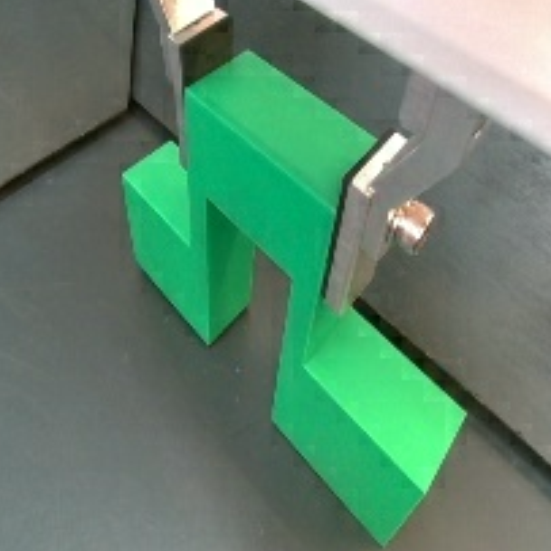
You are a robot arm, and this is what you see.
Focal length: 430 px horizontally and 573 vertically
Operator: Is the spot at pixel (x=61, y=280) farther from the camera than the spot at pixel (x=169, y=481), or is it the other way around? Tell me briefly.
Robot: That's the spot at pixel (x=61, y=280).
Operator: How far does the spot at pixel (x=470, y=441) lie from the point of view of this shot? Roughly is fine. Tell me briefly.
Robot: 8 inches.
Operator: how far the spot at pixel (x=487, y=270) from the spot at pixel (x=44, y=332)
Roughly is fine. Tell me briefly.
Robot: Around 8 inches, point to point.
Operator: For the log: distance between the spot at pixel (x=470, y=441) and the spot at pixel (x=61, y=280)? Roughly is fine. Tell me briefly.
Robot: That's roughly 8 inches.
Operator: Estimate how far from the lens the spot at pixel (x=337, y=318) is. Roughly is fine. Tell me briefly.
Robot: 7 inches.
